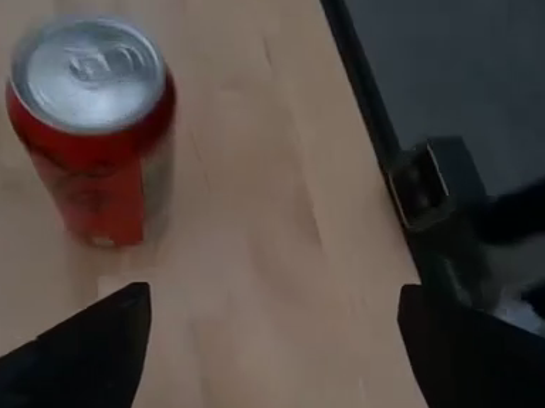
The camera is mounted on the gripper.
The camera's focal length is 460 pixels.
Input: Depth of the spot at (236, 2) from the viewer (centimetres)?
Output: 35.3cm.
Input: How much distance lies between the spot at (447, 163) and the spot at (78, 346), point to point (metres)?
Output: 0.241m.
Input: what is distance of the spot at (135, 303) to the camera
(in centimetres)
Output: 9.0cm.
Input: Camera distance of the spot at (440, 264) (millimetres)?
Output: 292mm.
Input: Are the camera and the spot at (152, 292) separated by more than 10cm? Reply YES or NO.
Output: YES.
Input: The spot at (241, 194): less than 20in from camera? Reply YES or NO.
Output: YES.
